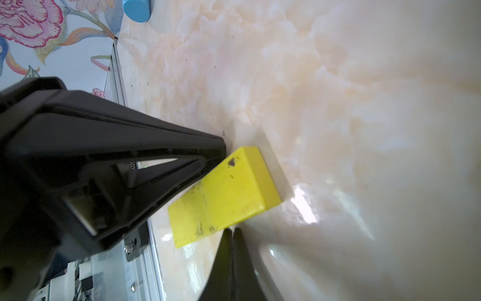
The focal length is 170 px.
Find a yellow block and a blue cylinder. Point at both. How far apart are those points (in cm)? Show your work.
Yellow block: pixel (236, 192), depth ≈ 7.6 cm
Blue cylinder: pixel (141, 11), depth ≈ 20.6 cm
Offset in the image plane ≈ 20.8 cm
Depth offset = 20.6 - 7.6 = 13.0 cm
Straight-line distance = √(offset in the image plane² + depth offset²) = √(20.8² + 13.0²) = 24.5 cm
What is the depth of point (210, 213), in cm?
8.7
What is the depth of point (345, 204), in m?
0.061
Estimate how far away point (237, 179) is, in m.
0.076
